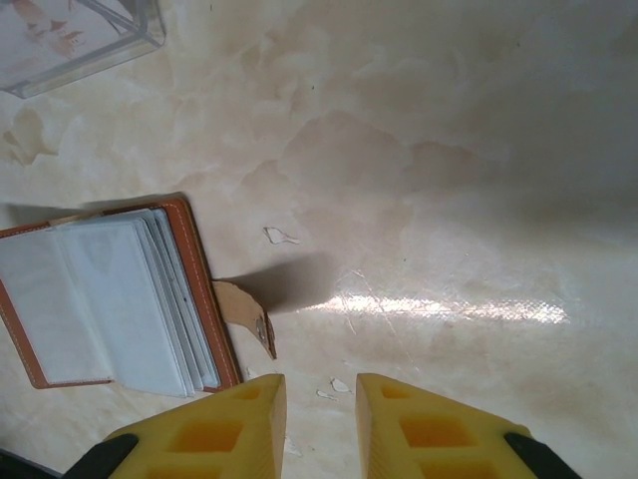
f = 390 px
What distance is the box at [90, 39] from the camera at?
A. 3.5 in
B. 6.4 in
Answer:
B
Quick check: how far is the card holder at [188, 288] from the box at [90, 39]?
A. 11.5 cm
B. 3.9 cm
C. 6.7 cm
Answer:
A
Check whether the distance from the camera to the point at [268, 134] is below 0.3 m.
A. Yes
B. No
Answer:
A
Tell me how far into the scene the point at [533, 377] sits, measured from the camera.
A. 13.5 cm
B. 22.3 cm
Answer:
A
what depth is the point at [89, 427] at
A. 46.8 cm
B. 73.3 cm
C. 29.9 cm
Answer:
C
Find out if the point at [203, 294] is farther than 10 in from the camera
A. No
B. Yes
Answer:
A
